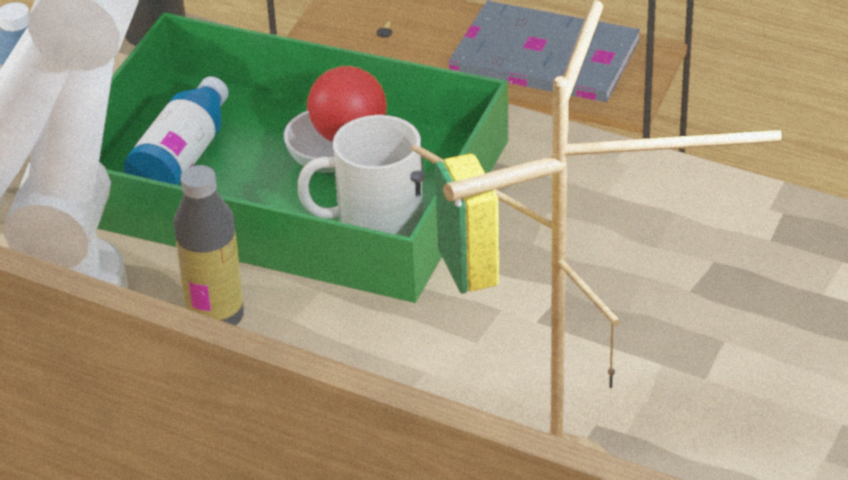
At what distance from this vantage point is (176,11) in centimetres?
232.9

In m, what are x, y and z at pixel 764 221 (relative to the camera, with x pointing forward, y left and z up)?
(2.089, -0.328, 0.018)

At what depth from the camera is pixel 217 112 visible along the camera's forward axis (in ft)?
7.158

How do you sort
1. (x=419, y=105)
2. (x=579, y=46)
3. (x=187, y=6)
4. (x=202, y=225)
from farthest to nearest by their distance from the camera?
(x=187, y=6) > (x=419, y=105) > (x=202, y=225) > (x=579, y=46)

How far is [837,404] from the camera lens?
189.7 centimetres

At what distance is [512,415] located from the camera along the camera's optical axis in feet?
6.231

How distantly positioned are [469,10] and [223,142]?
49.99 inches

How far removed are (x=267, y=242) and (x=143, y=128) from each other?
0.872ft

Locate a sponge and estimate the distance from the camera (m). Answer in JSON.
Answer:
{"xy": [467, 228], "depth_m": 1.582}

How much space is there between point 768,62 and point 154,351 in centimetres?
257.8

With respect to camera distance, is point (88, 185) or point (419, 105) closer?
point (88, 185)

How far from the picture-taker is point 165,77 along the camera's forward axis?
2.288m

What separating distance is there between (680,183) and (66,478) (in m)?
0.815

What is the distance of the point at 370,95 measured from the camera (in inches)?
82.96

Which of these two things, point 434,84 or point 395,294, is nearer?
point 395,294

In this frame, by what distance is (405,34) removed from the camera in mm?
3374

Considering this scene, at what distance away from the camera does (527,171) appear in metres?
1.585

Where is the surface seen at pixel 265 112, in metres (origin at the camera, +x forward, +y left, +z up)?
(2.243, 0.164, 0.132)
